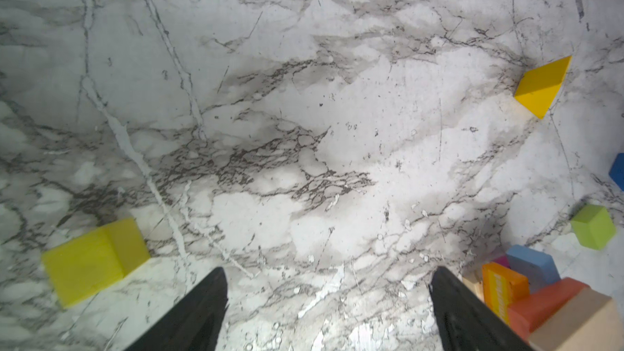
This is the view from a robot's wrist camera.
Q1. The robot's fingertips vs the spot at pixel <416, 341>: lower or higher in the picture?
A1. The robot's fingertips are higher in the picture.

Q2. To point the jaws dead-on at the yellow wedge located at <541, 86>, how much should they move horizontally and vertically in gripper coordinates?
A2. The in-plane displacement from the gripper axis to the yellow wedge located at <541, 86> amounts to 198mm to the right and 41mm up.

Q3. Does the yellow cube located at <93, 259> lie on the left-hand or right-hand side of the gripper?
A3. Easy: left.

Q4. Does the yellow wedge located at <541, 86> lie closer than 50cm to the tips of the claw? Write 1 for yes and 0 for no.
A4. 1

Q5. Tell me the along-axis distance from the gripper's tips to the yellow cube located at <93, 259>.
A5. Roughly 28mm.

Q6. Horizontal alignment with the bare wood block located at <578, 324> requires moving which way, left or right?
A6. Right!

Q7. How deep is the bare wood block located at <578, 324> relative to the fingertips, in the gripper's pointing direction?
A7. Around 19mm to go.

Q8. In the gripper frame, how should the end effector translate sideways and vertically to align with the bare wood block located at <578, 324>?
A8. Move the gripper 157mm to the right and 68mm down.

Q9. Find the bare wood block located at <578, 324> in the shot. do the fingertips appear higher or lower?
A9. The fingertips are higher in the shot.

